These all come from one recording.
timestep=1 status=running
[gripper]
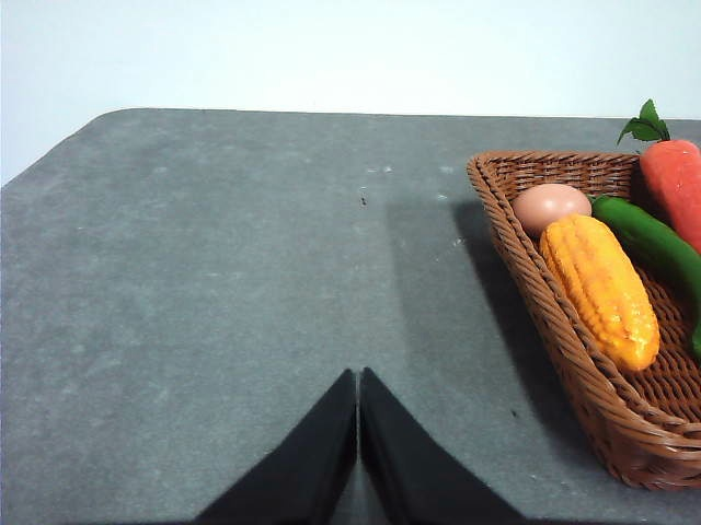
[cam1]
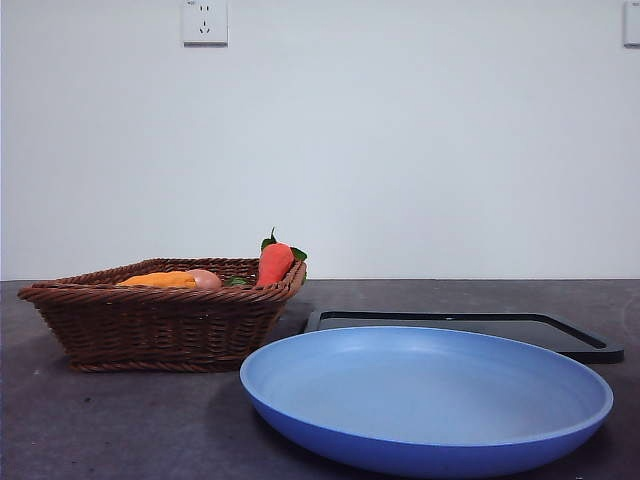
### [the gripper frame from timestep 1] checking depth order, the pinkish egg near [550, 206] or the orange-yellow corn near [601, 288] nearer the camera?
orange-yellow corn

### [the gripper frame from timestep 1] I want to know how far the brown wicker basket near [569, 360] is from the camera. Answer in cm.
21.9

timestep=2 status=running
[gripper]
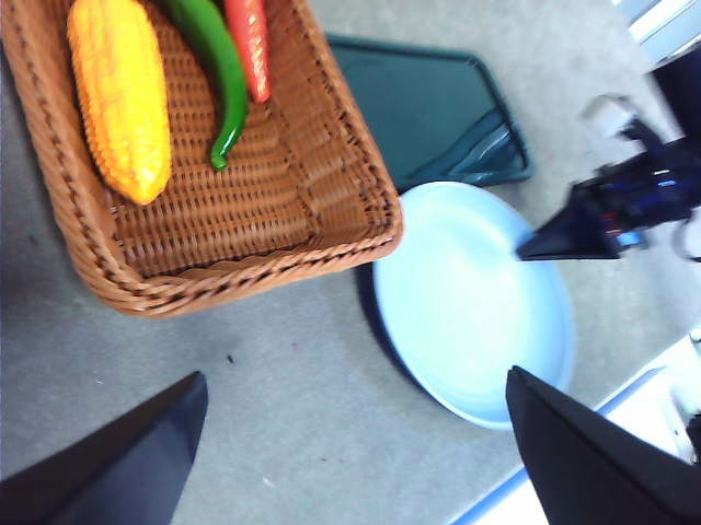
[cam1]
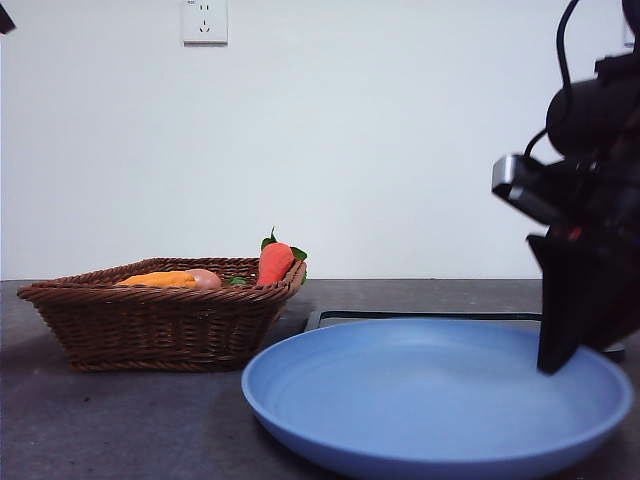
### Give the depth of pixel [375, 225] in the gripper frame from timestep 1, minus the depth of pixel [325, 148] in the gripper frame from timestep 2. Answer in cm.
8.9

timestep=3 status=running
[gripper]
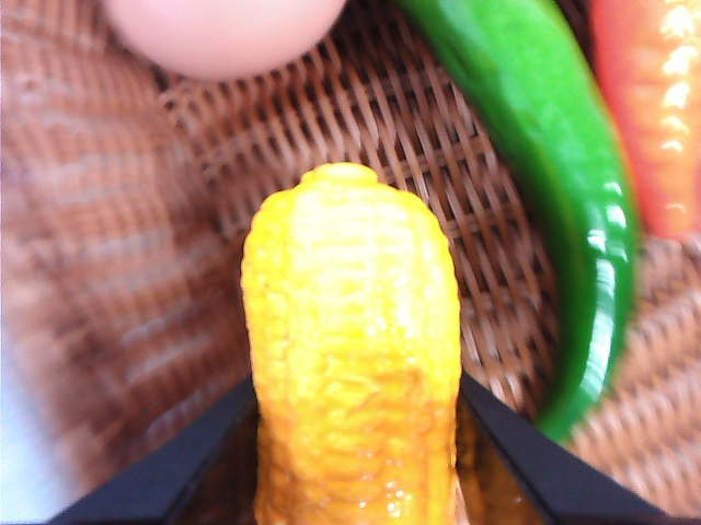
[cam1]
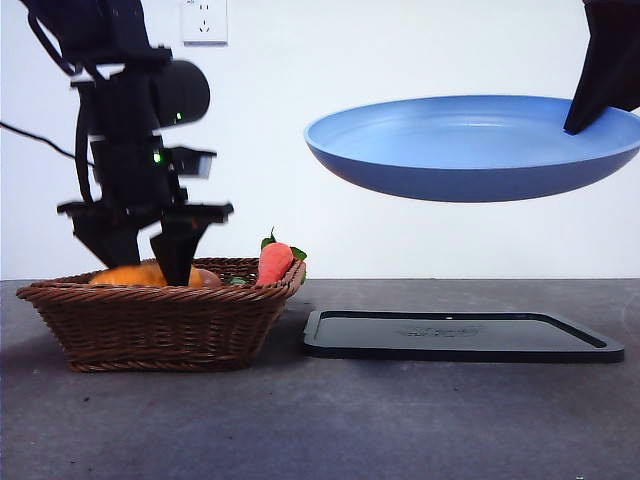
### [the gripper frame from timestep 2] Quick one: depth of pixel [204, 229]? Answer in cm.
31.2

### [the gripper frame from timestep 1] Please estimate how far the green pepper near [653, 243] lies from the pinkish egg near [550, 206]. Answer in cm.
7.4

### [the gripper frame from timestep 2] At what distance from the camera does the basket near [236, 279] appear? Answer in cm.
25.0

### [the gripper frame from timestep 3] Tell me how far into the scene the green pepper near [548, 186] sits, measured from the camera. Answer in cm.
12.6

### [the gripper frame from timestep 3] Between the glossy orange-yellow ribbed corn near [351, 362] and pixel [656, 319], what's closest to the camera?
glossy orange-yellow ribbed corn near [351, 362]

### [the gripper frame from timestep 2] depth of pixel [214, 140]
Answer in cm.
34.0

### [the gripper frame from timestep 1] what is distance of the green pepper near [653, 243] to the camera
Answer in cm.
35.4

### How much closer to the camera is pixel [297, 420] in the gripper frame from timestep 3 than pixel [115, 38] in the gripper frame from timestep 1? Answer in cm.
55.8

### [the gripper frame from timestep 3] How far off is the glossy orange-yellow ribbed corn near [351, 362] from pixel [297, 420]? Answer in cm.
1.5

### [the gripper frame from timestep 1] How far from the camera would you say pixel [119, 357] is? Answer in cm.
29.7

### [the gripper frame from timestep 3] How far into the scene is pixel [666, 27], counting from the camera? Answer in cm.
11.0

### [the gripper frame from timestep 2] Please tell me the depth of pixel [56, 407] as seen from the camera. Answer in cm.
24.8

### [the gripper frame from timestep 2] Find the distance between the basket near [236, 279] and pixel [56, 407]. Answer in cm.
10.9

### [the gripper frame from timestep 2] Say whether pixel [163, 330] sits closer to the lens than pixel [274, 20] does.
Yes.

